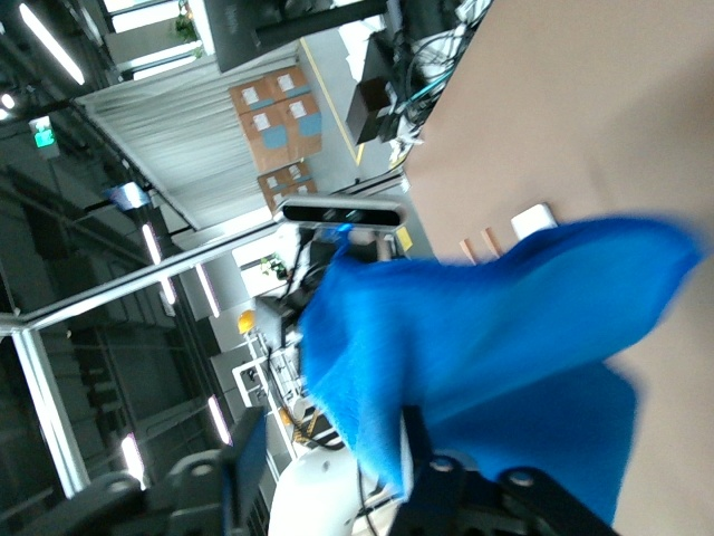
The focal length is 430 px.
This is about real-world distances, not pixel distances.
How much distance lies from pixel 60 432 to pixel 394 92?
4.467 feet

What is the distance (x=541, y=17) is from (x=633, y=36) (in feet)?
0.517

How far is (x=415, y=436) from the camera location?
0.438 feet

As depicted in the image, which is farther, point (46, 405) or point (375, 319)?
point (46, 405)

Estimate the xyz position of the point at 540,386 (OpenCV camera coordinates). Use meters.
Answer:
(0.070, 0.045, 0.166)

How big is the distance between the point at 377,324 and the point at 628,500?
37.66 inches

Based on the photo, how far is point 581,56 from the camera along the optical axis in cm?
57.0

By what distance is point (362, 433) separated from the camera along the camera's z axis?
16.4cm

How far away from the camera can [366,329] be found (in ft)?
0.525

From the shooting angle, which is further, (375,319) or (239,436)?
(375,319)

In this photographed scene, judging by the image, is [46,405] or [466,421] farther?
[46,405]

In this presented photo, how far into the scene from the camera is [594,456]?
0.163 m

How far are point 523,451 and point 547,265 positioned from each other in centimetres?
7.1

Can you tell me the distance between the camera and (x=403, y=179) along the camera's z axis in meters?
1.404

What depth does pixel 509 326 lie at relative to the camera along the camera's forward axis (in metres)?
0.161

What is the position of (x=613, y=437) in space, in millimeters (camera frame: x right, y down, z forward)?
(97, 64, 164)

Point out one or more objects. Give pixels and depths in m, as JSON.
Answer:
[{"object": "towel", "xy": [502, 335], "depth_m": 0.161}]

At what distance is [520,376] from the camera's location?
16.4 cm
